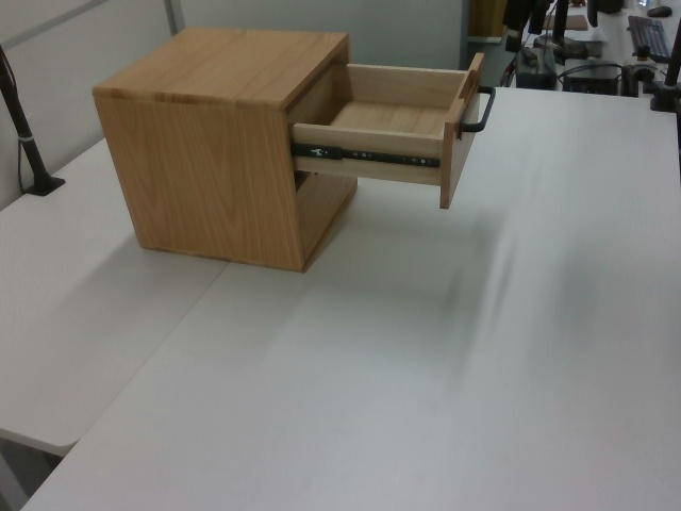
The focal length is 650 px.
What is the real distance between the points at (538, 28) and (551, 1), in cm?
4.3
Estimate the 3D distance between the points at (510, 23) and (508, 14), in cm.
1.4
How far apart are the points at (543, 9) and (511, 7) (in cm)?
12.1
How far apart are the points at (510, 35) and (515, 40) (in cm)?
1.1
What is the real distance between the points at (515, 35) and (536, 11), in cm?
10.0
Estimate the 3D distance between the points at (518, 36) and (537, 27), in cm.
9.4
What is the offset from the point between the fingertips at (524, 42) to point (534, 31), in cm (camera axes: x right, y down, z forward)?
2.5, -2.6, 2.5
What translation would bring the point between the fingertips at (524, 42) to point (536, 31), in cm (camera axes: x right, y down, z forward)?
2.7, -2.5, 2.3
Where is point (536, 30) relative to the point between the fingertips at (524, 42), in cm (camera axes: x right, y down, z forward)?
2.7, -2.6, 2.2
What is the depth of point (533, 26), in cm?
106.1
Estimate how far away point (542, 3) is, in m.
1.04
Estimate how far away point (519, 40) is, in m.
0.99
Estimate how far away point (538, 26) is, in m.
1.06
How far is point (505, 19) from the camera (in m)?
0.96
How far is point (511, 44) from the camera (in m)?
1.00
